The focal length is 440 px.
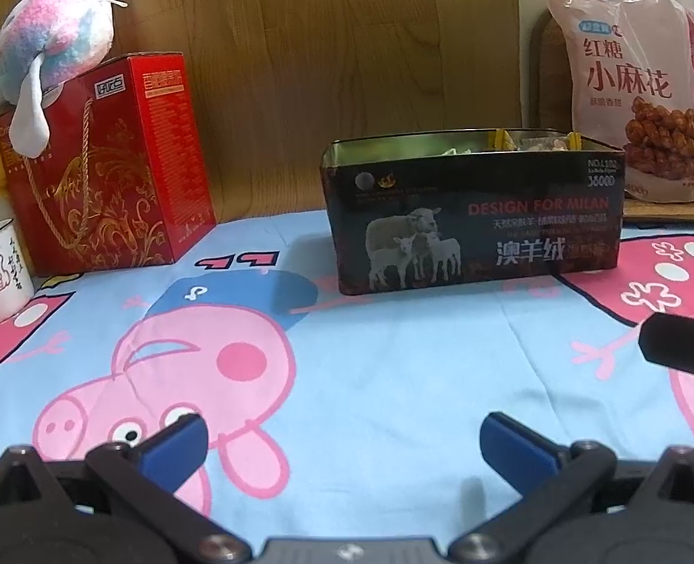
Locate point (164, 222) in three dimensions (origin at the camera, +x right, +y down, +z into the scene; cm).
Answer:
(-16.6, -5.6, 37.2)

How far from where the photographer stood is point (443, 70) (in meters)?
0.429

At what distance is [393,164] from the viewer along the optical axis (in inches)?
9.80

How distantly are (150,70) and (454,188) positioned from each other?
29.0cm

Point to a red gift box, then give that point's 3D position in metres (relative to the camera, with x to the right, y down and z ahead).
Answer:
(106, 172), at (-0.223, -0.106, 0.353)

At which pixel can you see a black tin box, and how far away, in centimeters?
(474,222), 26.2 centimeters

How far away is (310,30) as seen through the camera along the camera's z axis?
1.326 ft

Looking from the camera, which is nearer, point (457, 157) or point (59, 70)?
point (457, 157)

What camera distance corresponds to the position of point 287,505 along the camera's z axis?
15.0cm

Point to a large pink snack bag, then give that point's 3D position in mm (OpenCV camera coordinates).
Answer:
[643, 96], at (302, -198, 342)

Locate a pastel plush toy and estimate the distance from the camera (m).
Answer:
[48,49], 0.286 m

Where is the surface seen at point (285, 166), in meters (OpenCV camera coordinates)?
(-0.072, -0.136, 0.492)

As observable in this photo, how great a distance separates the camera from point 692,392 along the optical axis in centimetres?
16.1

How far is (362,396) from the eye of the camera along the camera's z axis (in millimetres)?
200

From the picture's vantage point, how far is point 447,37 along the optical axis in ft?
1.327

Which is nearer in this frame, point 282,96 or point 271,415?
point 271,415

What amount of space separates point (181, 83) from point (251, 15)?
106 millimetres

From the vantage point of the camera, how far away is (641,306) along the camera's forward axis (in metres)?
0.228

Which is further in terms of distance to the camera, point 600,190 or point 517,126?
point 517,126

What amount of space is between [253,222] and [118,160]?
0.161m

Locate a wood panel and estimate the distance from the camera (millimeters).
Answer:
(281, 32), 406 millimeters

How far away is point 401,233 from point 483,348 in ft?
0.290
